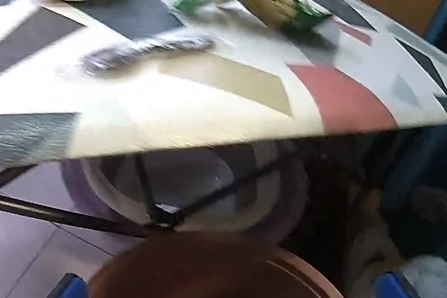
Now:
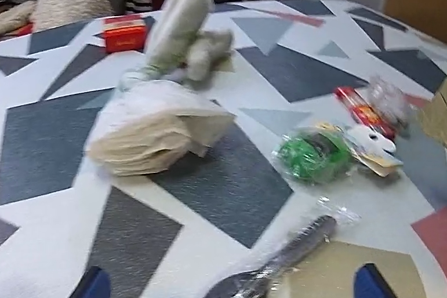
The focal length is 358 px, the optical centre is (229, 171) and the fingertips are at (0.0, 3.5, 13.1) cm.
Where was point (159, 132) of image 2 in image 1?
out of view
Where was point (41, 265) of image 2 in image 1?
out of view
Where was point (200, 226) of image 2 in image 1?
[99, 28]
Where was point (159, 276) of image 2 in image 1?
[55, 47]
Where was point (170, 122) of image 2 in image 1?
out of view
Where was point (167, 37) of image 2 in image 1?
out of view
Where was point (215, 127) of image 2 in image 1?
out of view
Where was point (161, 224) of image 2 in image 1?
[70, 24]
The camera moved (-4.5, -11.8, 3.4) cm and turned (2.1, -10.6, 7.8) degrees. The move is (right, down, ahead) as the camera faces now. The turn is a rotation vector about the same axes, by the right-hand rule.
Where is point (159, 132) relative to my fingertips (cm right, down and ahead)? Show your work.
In image 1: out of view, so can't triangulate
Depth ≈ 23.2 cm
Right of the camera = (x - centre x) * depth / focal length = (159 - 229) * 23.2 / 358 = -4.5 cm
Down from the camera = (y - centre y) * depth / focal length = (132 - 171) * 23.2 / 358 = -2.5 cm
Offset = (right, down, depth) - fingertips = (-4.5, -2.5, 23.2) - (0.0, 3.5, 13.1) = (-4.5, -6.0, 10.1) cm
If I closed now, would that point be between the fingertips? no
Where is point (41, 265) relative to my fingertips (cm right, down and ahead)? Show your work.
In image 1: out of view, so can't triangulate
Depth ≈ 18.7 cm
Right of the camera ≈ -11.3 cm
Down from the camera ≈ 5.6 cm
Offset = (right, down, depth) - fingertips = (-11.3, 5.6, 18.7) - (0.0, 3.5, 13.1) = (-11.3, 2.1, 5.6) cm
If I closed now, would that point be between the fingertips? no
